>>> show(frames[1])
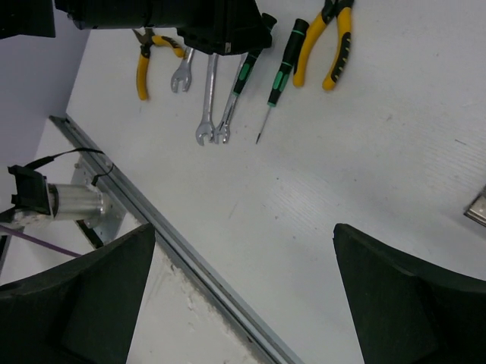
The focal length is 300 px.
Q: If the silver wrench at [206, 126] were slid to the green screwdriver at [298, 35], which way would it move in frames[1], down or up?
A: up
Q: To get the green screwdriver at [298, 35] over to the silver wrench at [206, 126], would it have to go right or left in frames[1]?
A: left
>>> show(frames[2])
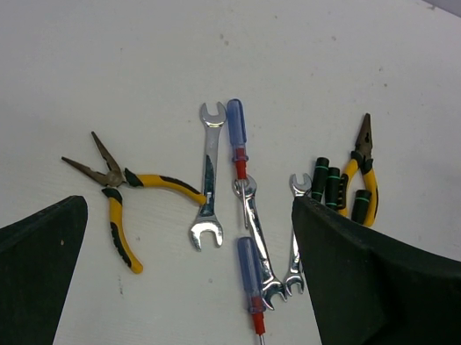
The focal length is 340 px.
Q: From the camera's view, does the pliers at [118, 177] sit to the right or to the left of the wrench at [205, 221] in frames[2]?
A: left
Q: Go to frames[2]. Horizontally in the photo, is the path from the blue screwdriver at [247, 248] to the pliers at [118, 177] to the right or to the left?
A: left
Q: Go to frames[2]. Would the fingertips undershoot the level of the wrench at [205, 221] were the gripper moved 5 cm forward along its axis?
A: Yes.
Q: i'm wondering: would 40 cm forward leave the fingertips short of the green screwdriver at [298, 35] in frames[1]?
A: No.
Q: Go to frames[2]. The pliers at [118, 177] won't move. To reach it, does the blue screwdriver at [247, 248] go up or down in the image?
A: up
